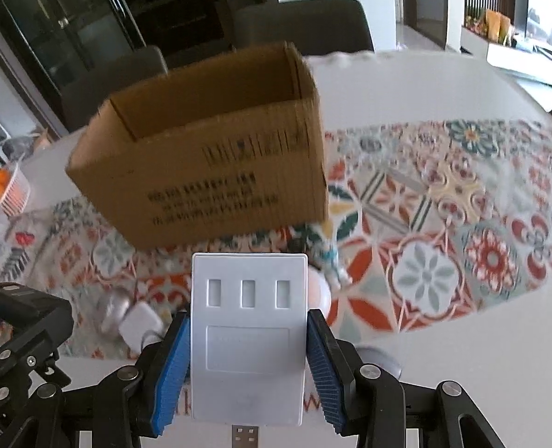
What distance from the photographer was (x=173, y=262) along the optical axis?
0.317 metres

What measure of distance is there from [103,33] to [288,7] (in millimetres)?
1163

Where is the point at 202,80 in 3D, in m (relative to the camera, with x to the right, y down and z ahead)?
(-0.083, -0.172, 0.301)

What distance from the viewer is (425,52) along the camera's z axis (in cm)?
55.4

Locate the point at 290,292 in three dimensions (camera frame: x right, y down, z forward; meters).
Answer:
(0.006, 0.026, 0.109)

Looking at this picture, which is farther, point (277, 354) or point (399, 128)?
point (399, 128)

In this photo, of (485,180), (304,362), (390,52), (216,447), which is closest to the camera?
(304,362)

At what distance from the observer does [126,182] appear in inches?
9.07

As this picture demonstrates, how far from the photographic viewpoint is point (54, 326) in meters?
0.106

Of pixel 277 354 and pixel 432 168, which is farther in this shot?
pixel 432 168

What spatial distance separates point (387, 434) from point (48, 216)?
0.543 metres

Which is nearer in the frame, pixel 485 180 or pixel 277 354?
pixel 277 354

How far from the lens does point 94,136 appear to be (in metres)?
0.263

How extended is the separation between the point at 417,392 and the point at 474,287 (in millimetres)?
240

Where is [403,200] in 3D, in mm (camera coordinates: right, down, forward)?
(151, -29, 315)

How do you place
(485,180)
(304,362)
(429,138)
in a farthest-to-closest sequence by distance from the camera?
1. (429,138)
2. (485,180)
3. (304,362)

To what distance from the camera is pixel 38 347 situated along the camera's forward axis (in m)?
0.088

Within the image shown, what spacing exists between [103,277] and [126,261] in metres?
0.041

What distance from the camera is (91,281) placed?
322 millimetres

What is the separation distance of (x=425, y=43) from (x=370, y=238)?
3.168 m

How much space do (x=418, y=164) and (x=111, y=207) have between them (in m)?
0.373

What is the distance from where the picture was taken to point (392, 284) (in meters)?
0.261

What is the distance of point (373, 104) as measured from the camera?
436 mm
